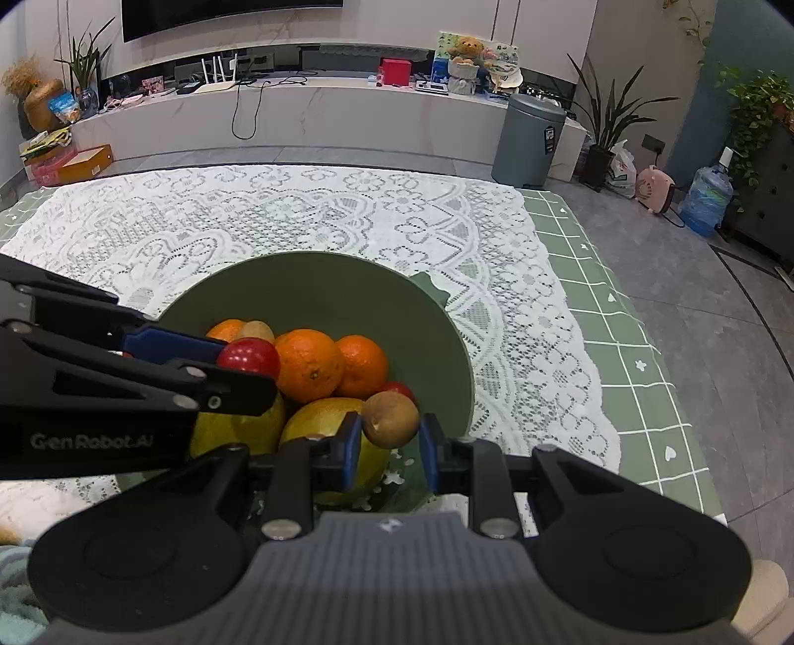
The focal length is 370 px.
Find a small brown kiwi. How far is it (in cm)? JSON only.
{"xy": [390, 415], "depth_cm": 14.3}
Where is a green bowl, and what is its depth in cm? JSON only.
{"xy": [335, 294], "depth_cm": 26.3}
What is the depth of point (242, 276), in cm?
24.4
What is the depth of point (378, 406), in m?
0.146
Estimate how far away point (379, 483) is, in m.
0.221
